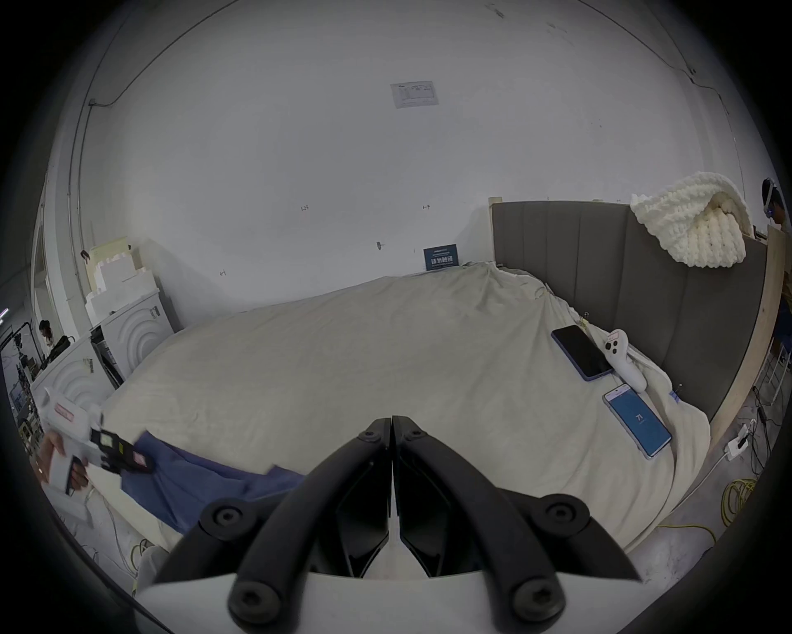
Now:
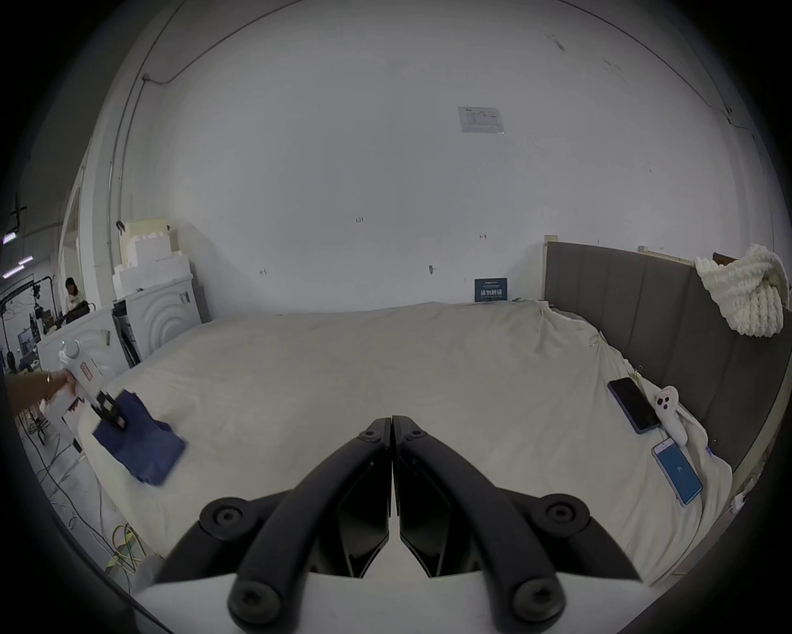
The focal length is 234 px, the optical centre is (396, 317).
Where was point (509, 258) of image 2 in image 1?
[456, 224]
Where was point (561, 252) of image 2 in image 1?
[503, 212]
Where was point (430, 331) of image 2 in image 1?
[377, 304]
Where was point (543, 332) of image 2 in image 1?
[487, 290]
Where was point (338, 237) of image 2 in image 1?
[287, 228]
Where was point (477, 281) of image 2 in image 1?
[426, 251]
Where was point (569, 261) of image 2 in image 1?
[511, 219]
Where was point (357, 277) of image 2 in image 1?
[310, 263]
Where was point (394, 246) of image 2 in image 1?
[341, 228]
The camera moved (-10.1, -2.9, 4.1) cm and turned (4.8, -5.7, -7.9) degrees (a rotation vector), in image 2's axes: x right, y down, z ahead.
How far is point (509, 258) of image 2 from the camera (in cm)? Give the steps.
Same point in image 1: (456, 224)
Lens distortion: too large to triangulate
Depth by eye: about 109.0 cm
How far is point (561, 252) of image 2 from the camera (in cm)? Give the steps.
Same point in image 1: (503, 212)
Lens distortion: too large to triangulate
Depth by eye: about 81.8 cm
